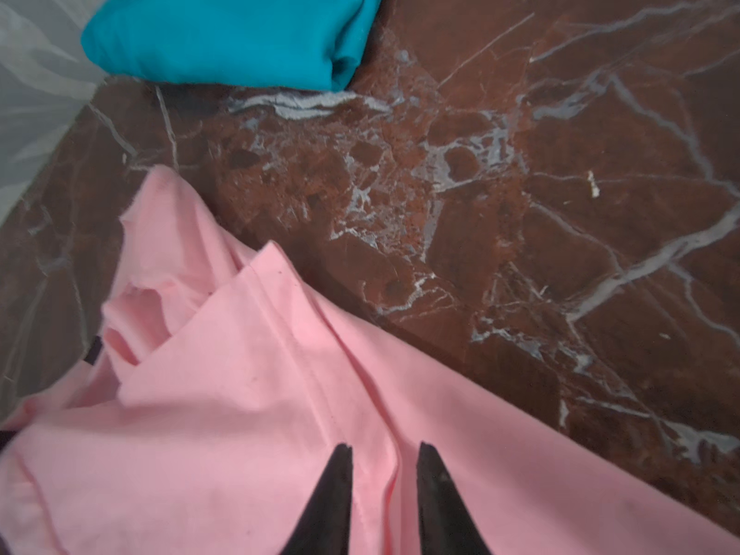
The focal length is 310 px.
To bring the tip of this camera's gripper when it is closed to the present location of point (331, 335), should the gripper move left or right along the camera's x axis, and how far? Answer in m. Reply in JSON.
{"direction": "left", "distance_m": 0.020}

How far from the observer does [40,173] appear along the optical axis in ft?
0.980

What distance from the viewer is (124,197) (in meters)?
0.247

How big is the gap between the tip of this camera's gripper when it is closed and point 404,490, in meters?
0.043

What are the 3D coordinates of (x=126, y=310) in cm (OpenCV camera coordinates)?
(-14.1, 1.8, 18.6)

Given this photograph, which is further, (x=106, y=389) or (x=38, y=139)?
(x=38, y=139)

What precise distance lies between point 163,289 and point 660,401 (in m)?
0.233

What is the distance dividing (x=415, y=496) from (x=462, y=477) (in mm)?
20

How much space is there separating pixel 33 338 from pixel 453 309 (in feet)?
1.018

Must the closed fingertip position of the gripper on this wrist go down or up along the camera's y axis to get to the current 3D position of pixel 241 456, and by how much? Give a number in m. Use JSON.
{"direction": "down", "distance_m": 0.030}

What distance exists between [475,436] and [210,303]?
0.461 ft

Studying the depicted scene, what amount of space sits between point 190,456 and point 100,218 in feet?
0.641

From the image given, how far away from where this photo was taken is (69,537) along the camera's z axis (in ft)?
0.616

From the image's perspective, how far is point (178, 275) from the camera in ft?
0.560

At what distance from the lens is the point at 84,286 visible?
238mm

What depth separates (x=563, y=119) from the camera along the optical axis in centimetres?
14.6

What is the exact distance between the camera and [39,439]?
7.47 inches

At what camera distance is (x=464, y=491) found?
123 millimetres

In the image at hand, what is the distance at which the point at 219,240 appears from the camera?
17.7 centimetres

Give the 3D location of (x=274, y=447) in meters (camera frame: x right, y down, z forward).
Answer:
(-0.044, 0.074, 0.147)

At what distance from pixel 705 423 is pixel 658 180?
88 mm

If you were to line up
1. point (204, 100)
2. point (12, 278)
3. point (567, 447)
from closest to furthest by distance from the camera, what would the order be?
point (567, 447)
point (204, 100)
point (12, 278)

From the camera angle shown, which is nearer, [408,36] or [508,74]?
[508,74]

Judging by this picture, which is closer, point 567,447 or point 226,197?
point 567,447

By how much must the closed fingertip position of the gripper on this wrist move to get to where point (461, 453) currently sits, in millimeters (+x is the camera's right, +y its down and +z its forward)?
(35, 16, 31)

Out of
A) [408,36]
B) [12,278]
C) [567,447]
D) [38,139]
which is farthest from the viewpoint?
[38,139]

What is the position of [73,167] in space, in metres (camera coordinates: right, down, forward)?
(-0.258, -0.090, 0.282)
